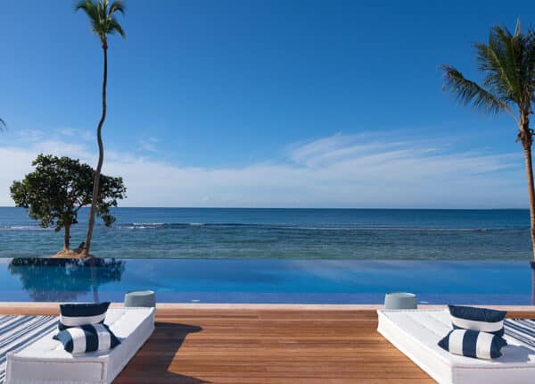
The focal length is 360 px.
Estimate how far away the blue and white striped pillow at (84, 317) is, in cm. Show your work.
Edges: (59, 316), (105, 314)
Physical span: about 33.7 cm
Apparent span = sqrt((105 - 59)^2 + (316 - 314)^2) = 46 px
Depth = focal length * physical span / apparent span = 360 * 33.7 / 46 = 263.7 cm
